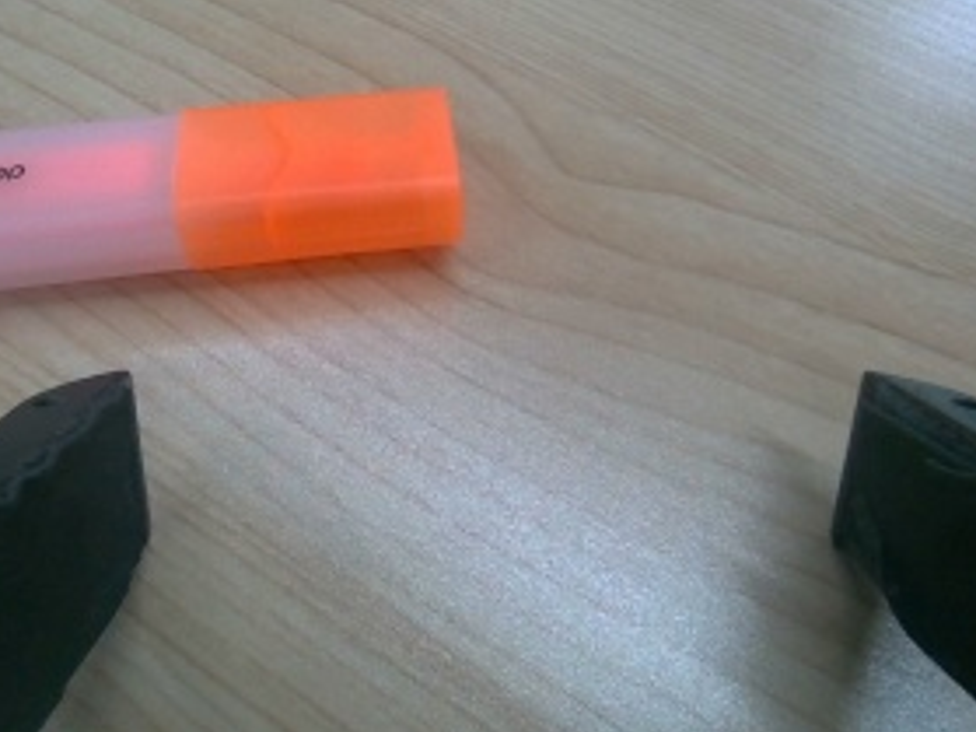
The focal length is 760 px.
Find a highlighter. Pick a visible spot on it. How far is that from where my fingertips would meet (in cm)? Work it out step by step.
Where the fingertips would meet: at (482, 404), depth: about 11.2 cm
Highlighter: at (246, 183), depth: about 10.5 cm
Forward = object depth - fingertip depth = 10.5 - 11.2 = -0.7 cm
Right of the fingertips: about -3.3 cm
Down from the fingertips: about -3.1 cm
Distance = sqrt(forward^2 + right^2 + down^2) = sqrt((-0.7)^2 + (-3.3)^2 + (-3.1)^2) = 4.6 cm
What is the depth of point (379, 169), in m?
0.106
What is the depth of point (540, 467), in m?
0.103
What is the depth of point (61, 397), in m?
0.079
